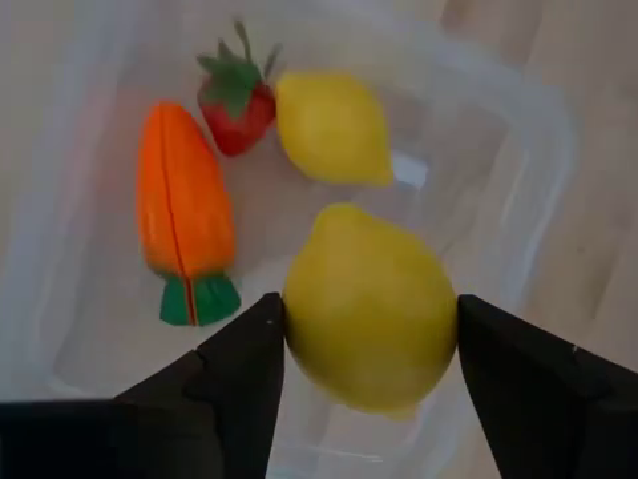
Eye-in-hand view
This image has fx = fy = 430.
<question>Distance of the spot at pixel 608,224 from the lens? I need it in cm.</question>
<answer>24.0 cm</answer>
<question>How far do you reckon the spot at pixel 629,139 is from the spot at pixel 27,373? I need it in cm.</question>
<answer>33.6 cm</answer>
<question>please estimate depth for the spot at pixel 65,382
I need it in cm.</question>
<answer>20.9 cm</answer>
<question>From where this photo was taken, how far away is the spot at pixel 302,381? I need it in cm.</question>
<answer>22.6 cm</answer>
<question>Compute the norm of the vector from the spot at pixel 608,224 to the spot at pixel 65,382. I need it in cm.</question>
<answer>30.0 cm</answer>
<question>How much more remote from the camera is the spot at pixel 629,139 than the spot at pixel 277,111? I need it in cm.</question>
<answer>5.9 cm</answer>
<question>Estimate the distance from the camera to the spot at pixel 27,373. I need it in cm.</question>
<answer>20.6 cm</answer>
